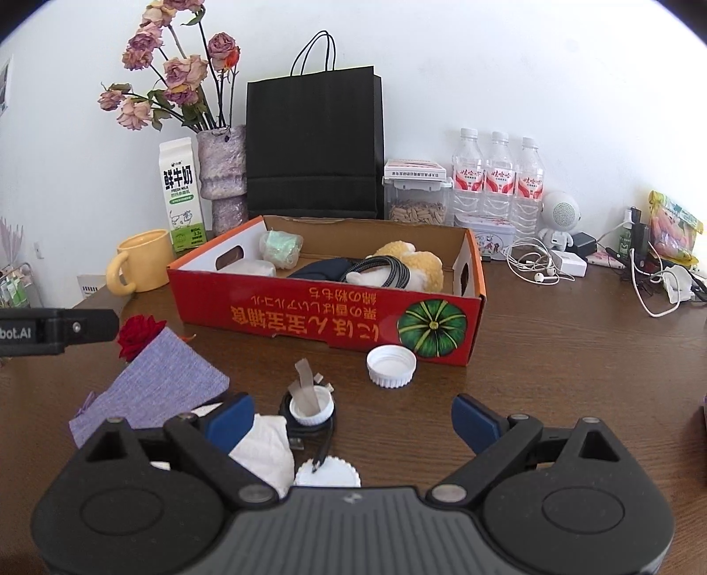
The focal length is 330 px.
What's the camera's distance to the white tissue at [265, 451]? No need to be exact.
about 19 cm
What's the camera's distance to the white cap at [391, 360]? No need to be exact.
about 28 cm
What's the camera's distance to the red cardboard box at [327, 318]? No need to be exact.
about 30 cm
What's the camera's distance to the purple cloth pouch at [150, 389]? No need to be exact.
about 24 cm
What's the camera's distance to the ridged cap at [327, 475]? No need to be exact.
about 17 cm
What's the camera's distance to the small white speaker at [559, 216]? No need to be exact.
about 52 cm
